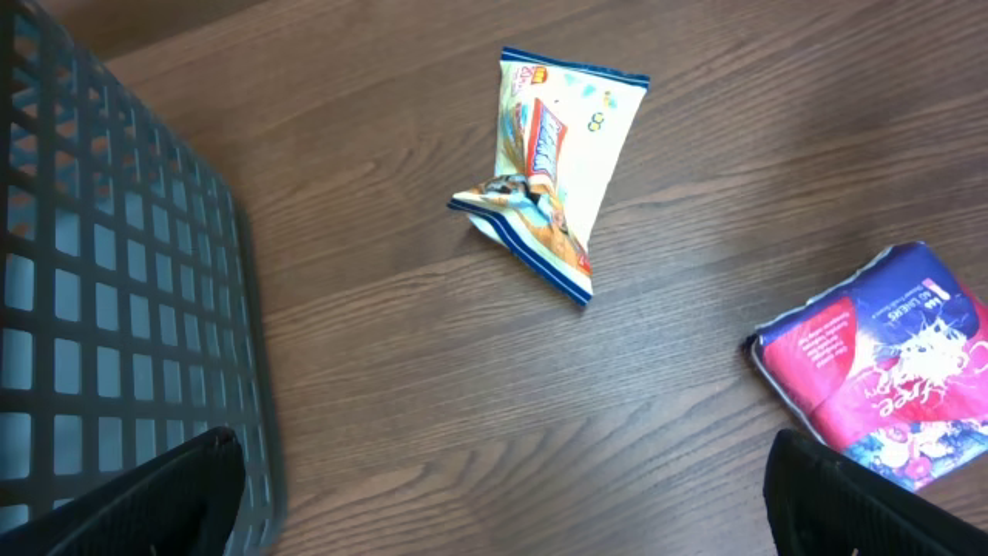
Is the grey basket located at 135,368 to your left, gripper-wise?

Yes.

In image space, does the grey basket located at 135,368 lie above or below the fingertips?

Above.

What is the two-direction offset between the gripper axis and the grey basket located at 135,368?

0.197 metres left, 0.091 metres down.

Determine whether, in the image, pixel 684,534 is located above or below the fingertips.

Below.

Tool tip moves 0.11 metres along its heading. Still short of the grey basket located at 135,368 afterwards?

Yes.

